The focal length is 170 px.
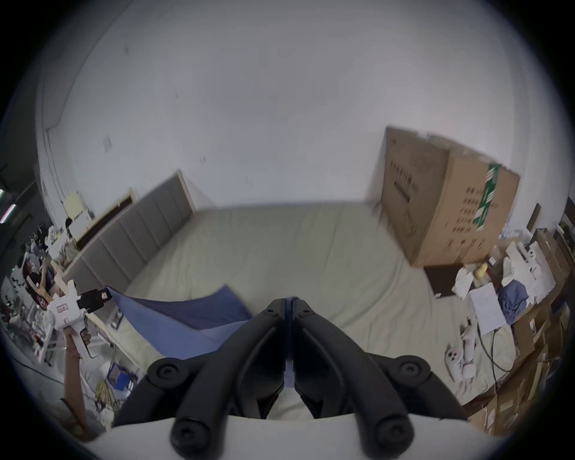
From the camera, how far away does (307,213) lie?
3.381ft

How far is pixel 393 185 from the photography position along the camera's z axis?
81.5 centimetres

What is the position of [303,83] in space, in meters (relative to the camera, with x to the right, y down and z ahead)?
(0.089, -0.816, 0.716)

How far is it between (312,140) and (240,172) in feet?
1.743

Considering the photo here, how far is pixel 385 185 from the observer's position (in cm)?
93.9

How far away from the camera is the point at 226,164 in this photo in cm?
110.0

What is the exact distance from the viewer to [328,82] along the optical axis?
68.5cm

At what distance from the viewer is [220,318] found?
1.743 ft

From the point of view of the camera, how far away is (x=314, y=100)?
0.770 m

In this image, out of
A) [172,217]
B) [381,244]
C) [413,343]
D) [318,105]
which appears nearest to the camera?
[413,343]

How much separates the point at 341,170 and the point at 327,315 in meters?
0.851

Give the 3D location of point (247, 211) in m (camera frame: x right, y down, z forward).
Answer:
(-0.273, -0.129, 1.158)

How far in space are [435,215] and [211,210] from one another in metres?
1.394

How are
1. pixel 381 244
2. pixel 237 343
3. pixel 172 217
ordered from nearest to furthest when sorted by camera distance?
pixel 237 343
pixel 381 244
pixel 172 217

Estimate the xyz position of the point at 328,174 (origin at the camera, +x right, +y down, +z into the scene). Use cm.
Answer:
(26.8, -35.9, 103.7)

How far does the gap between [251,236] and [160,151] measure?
3.659 feet

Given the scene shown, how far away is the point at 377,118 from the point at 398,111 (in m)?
0.150

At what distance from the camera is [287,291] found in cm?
61.0

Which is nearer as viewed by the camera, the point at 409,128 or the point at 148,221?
the point at 409,128

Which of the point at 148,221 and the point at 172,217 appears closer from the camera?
the point at 148,221

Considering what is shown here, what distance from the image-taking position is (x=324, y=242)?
2.620 feet

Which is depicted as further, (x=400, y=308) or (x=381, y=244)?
(x=381, y=244)

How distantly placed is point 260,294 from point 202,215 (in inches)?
35.68
